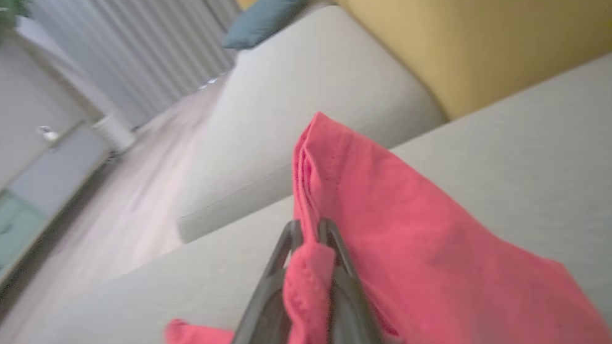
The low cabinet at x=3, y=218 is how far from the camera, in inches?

72.7 inches

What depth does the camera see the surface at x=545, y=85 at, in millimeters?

321 millimeters

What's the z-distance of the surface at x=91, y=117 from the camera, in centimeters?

310.6 centimeters

